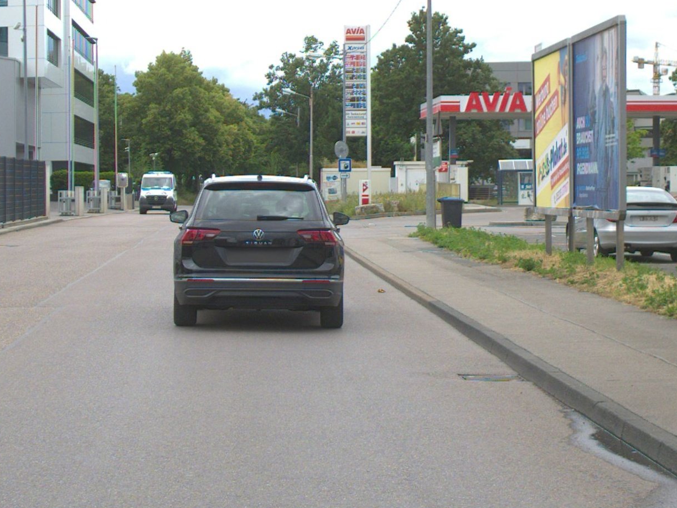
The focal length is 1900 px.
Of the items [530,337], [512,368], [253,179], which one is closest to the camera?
[512,368]

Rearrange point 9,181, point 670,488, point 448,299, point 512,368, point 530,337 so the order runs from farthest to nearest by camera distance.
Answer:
point 9,181, point 448,299, point 530,337, point 512,368, point 670,488

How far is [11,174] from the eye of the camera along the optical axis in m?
56.4

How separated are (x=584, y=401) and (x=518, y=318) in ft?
22.2

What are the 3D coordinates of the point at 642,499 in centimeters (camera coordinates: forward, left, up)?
(964, -153, -122)

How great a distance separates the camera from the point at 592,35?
29.0m

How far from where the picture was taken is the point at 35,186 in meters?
62.8

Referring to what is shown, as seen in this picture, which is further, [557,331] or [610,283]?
[610,283]

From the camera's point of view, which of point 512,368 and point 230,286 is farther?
point 230,286

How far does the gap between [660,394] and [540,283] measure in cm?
1374

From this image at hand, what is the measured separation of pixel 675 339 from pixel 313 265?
3720mm

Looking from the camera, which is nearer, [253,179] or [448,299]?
[253,179]

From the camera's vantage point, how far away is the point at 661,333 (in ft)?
59.8

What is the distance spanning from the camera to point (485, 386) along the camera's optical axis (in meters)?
14.9

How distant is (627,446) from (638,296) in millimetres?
11232

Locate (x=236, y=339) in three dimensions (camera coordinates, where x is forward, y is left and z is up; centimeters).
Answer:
(1855, 100, -83)

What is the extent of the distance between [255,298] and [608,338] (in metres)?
3.54

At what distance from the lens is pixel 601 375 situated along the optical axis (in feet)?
47.8

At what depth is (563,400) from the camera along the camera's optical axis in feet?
45.8

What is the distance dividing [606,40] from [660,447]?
58.5 ft

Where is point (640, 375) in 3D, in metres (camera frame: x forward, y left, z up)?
(14.38, -2.27, -0.91)

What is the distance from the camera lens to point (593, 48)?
96.4 feet

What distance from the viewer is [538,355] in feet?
53.0
